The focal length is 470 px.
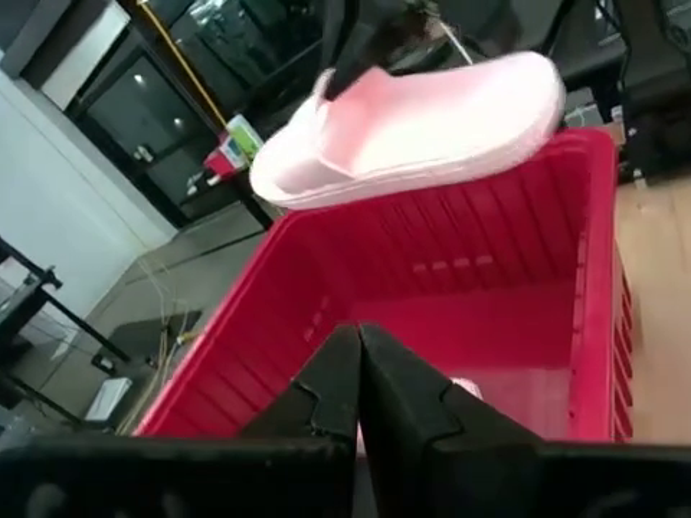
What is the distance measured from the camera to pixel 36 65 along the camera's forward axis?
4.269 metres

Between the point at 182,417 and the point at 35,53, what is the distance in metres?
4.922

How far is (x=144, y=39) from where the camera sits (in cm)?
396.3

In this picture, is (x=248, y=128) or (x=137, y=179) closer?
(x=248, y=128)

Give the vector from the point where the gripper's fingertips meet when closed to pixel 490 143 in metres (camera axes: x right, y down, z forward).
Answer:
(0.082, -0.088, 0.171)

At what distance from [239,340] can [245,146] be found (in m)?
2.017

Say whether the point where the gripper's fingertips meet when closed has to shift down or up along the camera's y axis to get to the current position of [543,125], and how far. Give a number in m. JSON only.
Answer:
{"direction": "up", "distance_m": 0.096}

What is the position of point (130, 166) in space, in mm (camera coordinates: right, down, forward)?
(-2379, -1024, 4989)

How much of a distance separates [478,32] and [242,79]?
4321mm

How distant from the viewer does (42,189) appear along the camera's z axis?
410.6 centimetres

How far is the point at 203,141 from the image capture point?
4618mm

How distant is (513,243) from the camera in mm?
595

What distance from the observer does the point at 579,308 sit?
1.110 feet

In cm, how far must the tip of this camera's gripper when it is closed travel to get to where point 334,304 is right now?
65.5

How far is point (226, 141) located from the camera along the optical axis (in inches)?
96.31

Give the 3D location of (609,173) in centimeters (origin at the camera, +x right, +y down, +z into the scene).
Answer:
(22.8, -7.4, 41.7)

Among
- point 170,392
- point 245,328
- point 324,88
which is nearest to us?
point 324,88

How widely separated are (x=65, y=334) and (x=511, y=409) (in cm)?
419.7

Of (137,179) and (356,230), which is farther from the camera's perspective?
(137,179)

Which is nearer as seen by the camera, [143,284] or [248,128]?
[248,128]

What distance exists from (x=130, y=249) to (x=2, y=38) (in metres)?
2.170

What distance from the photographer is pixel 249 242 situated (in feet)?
12.554

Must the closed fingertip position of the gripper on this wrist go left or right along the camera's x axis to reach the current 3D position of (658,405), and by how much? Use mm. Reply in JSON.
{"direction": "right", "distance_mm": 292}

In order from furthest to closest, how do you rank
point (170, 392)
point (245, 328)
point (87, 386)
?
point (87, 386) > point (245, 328) > point (170, 392)

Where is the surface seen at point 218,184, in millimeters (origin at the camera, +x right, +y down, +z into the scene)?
(-747, -431, 2680)

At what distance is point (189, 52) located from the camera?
4066mm

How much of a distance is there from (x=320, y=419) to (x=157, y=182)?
557.9cm
